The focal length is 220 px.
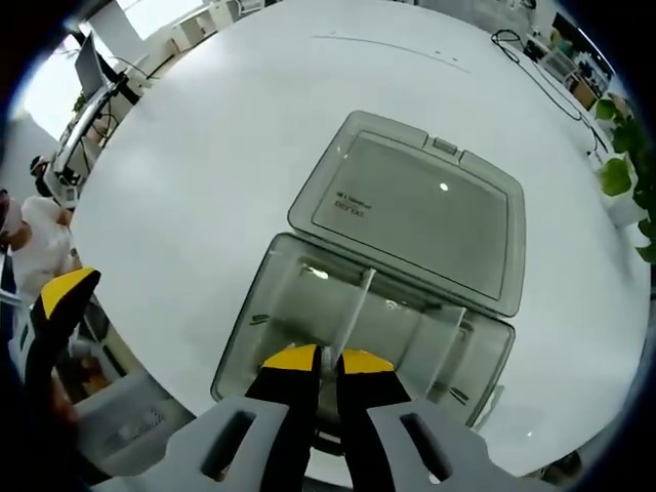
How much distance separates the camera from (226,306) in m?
0.15

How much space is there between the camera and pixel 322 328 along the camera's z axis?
0.14m

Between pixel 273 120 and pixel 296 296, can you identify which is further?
pixel 273 120

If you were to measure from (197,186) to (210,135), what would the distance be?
7.2cm

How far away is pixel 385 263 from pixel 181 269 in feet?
0.57

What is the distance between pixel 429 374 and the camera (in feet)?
0.42

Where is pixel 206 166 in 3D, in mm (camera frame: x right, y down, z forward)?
(-130, -89, 191)

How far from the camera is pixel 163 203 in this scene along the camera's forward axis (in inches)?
7.41

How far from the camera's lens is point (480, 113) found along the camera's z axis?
0.591 feet

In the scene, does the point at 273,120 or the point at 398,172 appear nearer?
the point at 398,172

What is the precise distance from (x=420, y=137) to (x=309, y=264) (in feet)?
0.43

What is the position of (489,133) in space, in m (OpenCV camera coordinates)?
(0.186, -0.135, 0.172)

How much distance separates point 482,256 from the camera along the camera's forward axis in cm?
11.9

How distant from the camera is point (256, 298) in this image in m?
0.12

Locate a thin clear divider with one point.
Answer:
(351, 301)

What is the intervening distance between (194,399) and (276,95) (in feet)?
1.11

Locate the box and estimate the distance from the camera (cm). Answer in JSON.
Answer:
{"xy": [257, 323], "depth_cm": 12.9}

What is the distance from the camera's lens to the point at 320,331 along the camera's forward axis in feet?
0.47
